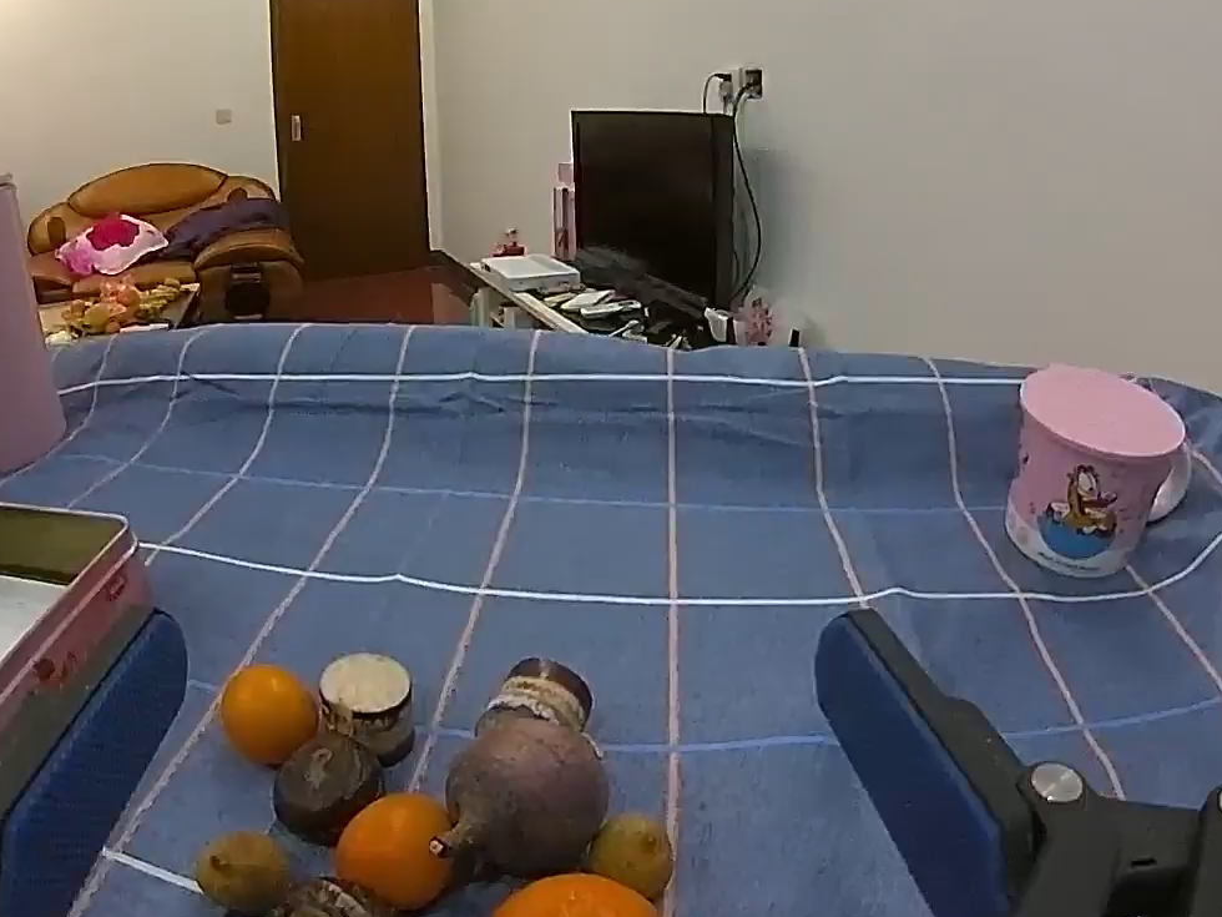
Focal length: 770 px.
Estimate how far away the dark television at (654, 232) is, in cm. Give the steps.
True size ≈ 47.5 cm
Edge pixels: (652, 111), (656, 299)
Size in the image = √((656 − 652)² + (299 − 111)²) = 188 px
Depth = focal length × true size / size in the image = 770 × 47.5 / 188 = 194.5 cm
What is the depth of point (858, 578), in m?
0.336
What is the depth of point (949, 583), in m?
0.323
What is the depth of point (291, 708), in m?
0.245
